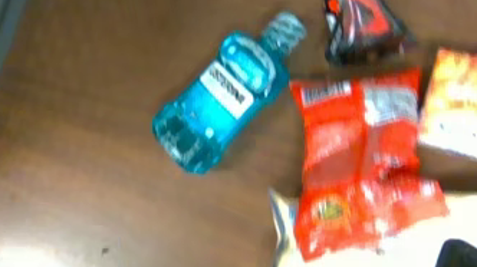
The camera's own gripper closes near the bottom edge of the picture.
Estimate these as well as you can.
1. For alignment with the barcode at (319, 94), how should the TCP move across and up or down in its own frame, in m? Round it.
You'd move 0.10 metres to the right and 0.10 metres down.
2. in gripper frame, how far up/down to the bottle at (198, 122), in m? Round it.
The up/down offset of the bottle at (198, 122) from the tool axis, in the end effector's frame, is 0.14 metres down.
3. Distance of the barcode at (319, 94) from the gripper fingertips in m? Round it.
I estimate 0.33 metres.
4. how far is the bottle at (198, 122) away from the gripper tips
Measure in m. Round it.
Looks like 0.35 metres.
